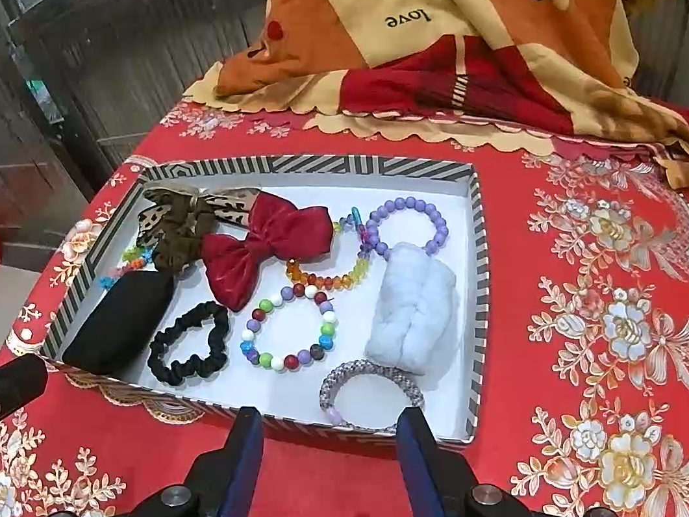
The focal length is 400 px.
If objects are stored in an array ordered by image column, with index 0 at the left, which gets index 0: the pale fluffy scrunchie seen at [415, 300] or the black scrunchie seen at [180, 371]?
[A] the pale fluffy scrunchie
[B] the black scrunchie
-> [B] the black scrunchie
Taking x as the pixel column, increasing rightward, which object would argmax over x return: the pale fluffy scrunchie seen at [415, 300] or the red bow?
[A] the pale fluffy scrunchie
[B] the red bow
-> [A] the pale fluffy scrunchie
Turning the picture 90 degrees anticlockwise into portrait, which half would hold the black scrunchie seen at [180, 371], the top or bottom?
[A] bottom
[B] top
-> [A] bottom
